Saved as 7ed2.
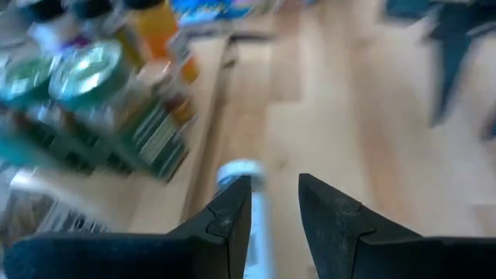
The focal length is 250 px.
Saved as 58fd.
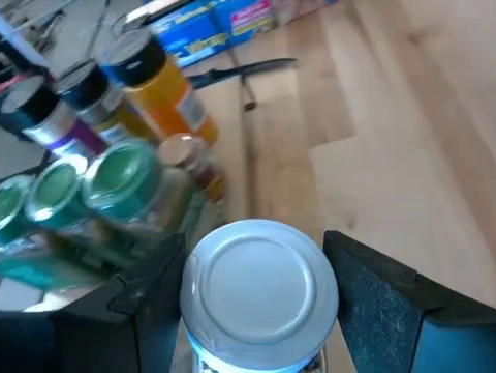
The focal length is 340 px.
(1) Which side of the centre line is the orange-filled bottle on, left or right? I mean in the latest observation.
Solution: left
